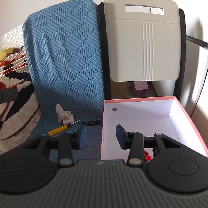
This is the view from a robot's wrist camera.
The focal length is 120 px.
The distance from the camera to the pink box @ (194,127) comes out to 300mm.
Comparing how far pixel (141,154) and pixel (73,122) are from the camera, the farther is pixel (73,122).
The Euclidean distance from pixel (141,154) to the pink box @ (194,127) measures 368mm.
In this image, the depth of pixel (105,54) is roughly 397mm.
The 3D distance between pixel (185,115) and pixel (105,54) comes to 371mm.
By my estimate, pixel (158,126) is 472mm from the camera.
